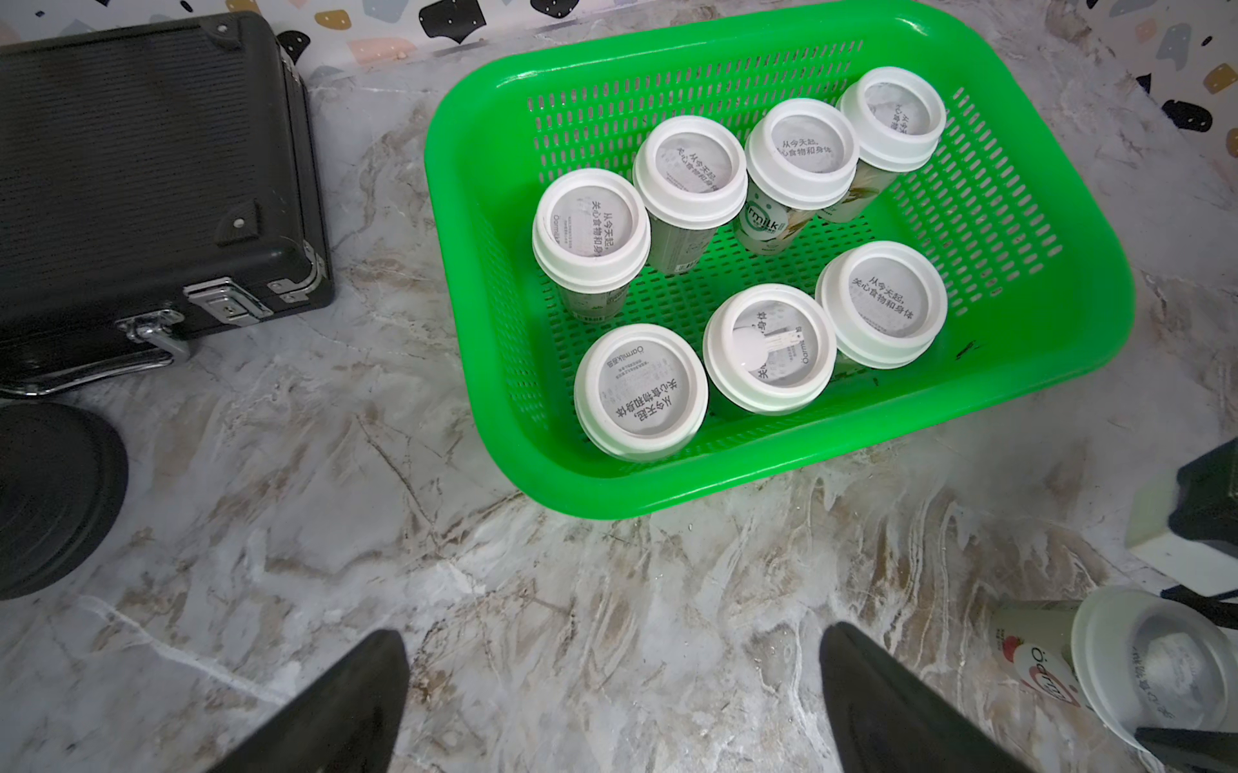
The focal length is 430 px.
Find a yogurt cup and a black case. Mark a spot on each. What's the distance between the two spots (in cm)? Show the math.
Yogurt cup: pixel (590, 221), depth ≈ 25.0 cm
Black case: pixel (165, 239), depth ≈ 25.8 cm
Offset across the image ≈ 25.4 cm
Depth offset = 25.8 − 25.0 = 0.8 cm
Total distance = √(offset across the image² + depth offset²) = √(25.4² + 0.8²) = 25.4 cm
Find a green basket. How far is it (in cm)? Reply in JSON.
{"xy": [995, 210], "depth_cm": 28.6}
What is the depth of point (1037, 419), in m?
0.321
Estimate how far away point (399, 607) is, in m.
0.264
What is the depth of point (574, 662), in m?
0.260
